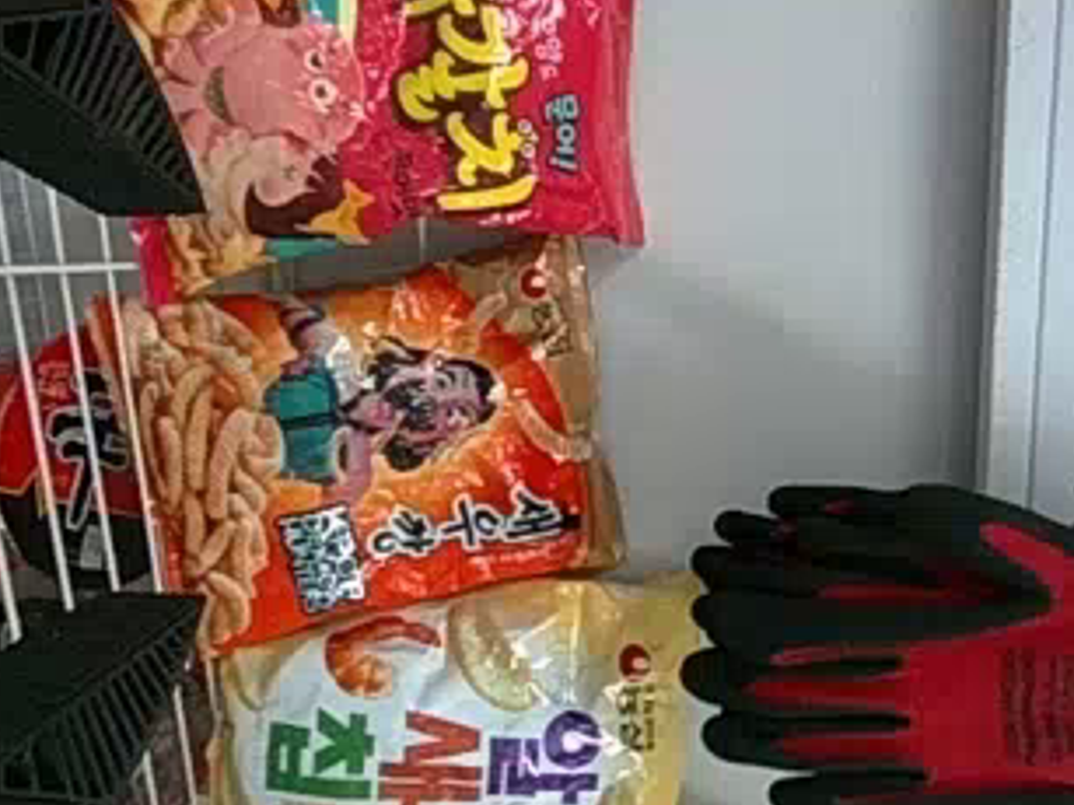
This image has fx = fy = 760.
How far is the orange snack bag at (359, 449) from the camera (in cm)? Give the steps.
True span ≈ 19.8 cm
Edge pixels: (156, 480), (592, 415)
Span in pixels = sqrt((592 - 156)^2 + (480 - 415)^2) = 441 px
Depth = focal length * true span / span in pixels = 760 * 19.8 / 441 = 34.1 cm
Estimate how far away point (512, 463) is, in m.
0.346
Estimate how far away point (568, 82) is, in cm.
31.1
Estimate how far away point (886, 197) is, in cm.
32.8
